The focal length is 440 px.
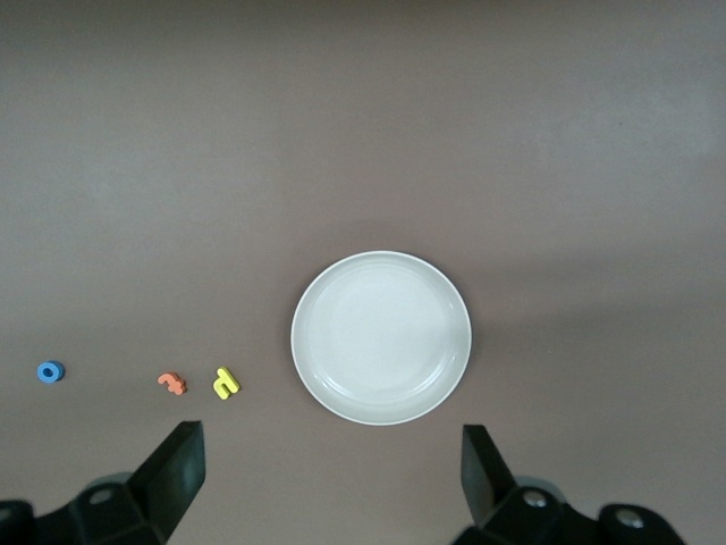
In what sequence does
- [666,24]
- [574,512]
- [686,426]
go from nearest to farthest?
[574,512]
[666,24]
[686,426]

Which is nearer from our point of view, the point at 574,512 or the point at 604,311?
the point at 574,512

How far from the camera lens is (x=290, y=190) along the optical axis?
48.0 cm

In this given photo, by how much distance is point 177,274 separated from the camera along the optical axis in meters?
0.493

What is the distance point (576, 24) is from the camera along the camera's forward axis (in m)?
0.458

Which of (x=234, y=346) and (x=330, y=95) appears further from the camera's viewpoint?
(x=234, y=346)

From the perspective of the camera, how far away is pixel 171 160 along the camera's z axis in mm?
475

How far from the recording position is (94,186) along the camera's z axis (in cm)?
47.9

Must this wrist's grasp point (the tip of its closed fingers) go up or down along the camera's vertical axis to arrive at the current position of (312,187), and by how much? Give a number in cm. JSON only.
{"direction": "up", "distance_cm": 15.4}

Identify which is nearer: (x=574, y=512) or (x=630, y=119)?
(x=574, y=512)

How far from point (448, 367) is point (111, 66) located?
49.0cm

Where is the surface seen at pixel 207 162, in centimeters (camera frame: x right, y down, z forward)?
(-17.3, -12.1, 47.6)

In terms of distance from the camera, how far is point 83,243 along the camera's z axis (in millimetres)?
488

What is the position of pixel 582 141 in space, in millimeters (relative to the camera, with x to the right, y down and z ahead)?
(236, -145, 475)

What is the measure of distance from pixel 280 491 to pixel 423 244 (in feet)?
1.131

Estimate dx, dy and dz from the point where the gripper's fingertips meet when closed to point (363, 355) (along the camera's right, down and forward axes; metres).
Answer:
(0.008, 0.034, 0.341)

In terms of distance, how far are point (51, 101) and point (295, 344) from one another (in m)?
0.369

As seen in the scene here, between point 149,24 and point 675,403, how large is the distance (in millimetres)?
729

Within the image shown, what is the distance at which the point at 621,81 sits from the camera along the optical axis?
1.530 ft

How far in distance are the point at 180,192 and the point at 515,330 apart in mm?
407

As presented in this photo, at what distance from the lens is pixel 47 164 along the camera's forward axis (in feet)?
1.558

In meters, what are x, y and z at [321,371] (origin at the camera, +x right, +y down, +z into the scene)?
(-0.051, 0.112, 0.503)

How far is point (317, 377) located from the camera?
500 mm

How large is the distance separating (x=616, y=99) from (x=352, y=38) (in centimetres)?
29.1

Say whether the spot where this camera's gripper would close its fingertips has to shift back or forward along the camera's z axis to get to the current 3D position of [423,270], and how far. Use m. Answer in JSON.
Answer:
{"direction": "forward", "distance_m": 0.314}

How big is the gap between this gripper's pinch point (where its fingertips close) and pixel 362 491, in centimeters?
42.2

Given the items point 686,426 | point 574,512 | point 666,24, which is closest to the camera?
point 574,512
